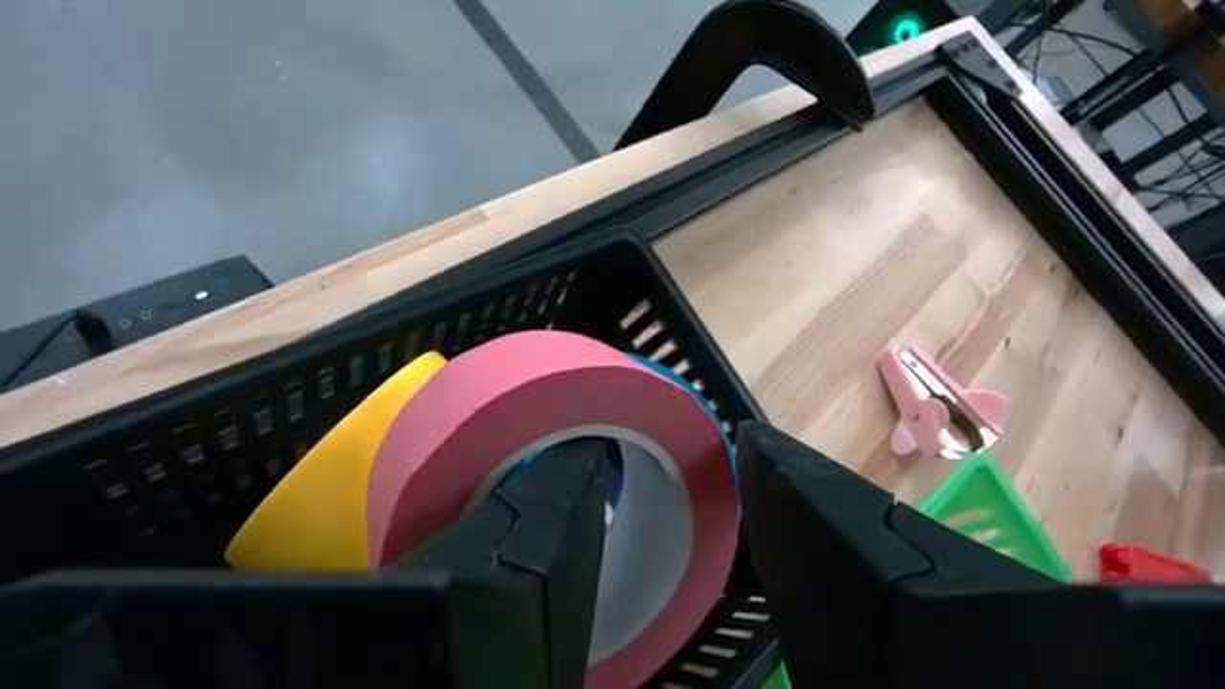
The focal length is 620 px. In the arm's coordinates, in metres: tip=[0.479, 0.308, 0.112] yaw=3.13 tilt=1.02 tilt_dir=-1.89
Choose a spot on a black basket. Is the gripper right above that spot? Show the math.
Black basket: at (288, 414)
Where the gripper would land: (675, 458)
Gap right in the image ≈ -0.065 m
Gap up in the image ≈ 0.016 m
Image right, in the arm's axes = (cos(yaw), sin(yaw)) = (cos(3.13), sin(3.13)) = (-1.000, 0.012)
Image up, in the arm's axes = (-sin(yaw), cos(yaw)) = (-0.012, -1.000)
Move = gap right * image right + gap up * image up = -0.065 * (-1.000, 0.012) + 0.016 * (-0.012, -1.000) = (0.065, -0.017) m
Target = tip + move = (0.479, 0.308) + (0.065, -0.017) = (0.544, 0.291) m
Distance to move = sqrt(0.065^2 + (-0.017)^2) = 0.067 m
Lined up (within 0.02 m)? 0.067 >= 0.02, so no
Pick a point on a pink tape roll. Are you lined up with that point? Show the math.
Pink tape roll: at (556, 389)
Where the gripper would land: (675, 458)
Gap right in the image ≈ -0.027 m
Gap up in the image ≈ -0.001 m
Image right, in the arm's axes = (cos(yaw), sin(yaw)) = (cos(3.13), sin(3.13)) = (-1.000, 0.012)
Image up, in the arm's axes = (-sin(yaw), cos(yaw)) = (-0.012, -1.000)
Move = gap right * image right + gap up * image up = -0.027 * (-1.000, 0.012) + (-0.001) * (-0.012, -1.000) = (0.027, 0.001) m
Target = tip + move = (0.479, 0.308) + (0.027, 0.001) = (0.506, 0.309) m
Distance to move = sqrt(0.027^2 + 0.001^2) = 0.027 m
Lined up (within 0.02 m)? 0.027 >= 0.02, so no
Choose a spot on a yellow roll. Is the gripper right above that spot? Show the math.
Yellow roll: at (337, 477)
Where the gripper would land: (675, 458)
Gap right in the image ≈ -0.052 m
Gap up in the image ≈ -0.001 m
Image right, in the arm's axes = (cos(yaw), sin(yaw)) = (cos(3.13), sin(3.13)) = (-1.000, 0.012)
Image up, in the arm's axes = (-sin(yaw), cos(yaw)) = (-0.012, -1.000)
Move = gap right * image right + gap up * image up = -0.052 * (-1.000, 0.012) + (-0.001) * (-0.012, -1.000) = (0.052, 0.000) m
Target = tip + move = (0.479, 0.308) + (0.052, 0.000) = (0.531, 0.308) m
Distance to move = sqrt(0.052^2 + 0.000^2) = 0.052 m
Lined up (within 0.02 m)? 0.052 >= 0.02, so no
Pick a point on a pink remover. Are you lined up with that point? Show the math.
Pink remover: at (940, 400)
Where the gripper would land: (675, 458)
Gap right in the image ≈ 0.172 m
Gap up in the image ≈ 0.085 m
Image right, in the arm's axes = (cos(yaw), sin(yaw)) = (cos(3.13), sin(3.13)) = (-1.000, 0.012)
Image up, in the arm's axes = (-sin(yaw), cos(yaw)) = (-0.012, -1.000)
Move = gap right * image right + gap up * image up = 0.172 * (-1.000, 0.012) + 0.085 * (-0.012, -1.000) = (-0.173, -0.083) m
Target = tip + move = (0.479, 0.308) + (-0.173, -0.083) = (0.306, 0.225) m
Distance to move = sqrt((-0.173)^2 + (-0.083)^2) = 0.192 m
Lined up (within 0.02 m)? 0.192 >= 0.02, so no
